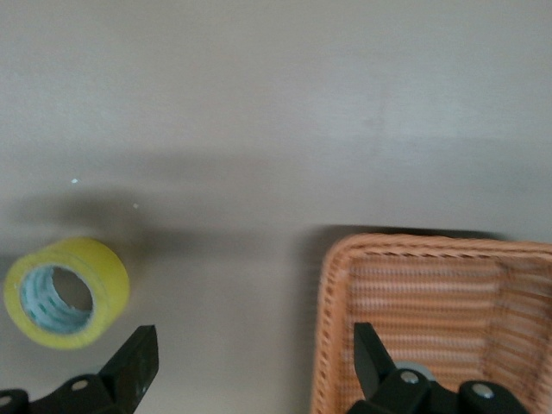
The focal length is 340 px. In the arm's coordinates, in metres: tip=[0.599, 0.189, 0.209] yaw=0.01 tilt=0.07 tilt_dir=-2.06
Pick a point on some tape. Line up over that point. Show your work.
Tape: at (65, 292)
Where the gripper would land: (272, 230)
Offset right in the picture ≈ -0.232 m
Offset up in the picture ≈ -0.067 m
Picture right, in the arm's axes = (cos(yaw), sin(yaw)) = (cos(0.01), sin(0.01)) = (1.000, 0.010)
Picture up, in the arm's axes = (-sin(yaw), cos(yaw)) = (-0.010, 1.000)
Move = offset right × picture right + offset up × picture up = -0.232 × (1.000, 0.010) + (-0.067) × (-0.010, 1.000) = (-0.231, -0.069) m
New position = tip + move = (0.599, 0.189) + (-0.231, -0.069) = (0.368, 0.120) m
Distance to move = √((-0.231)² + (-0.069)²) = 0.241 m
Lined up before the move (within 0.02 m)? 0.241 ≥ 0.02, so no
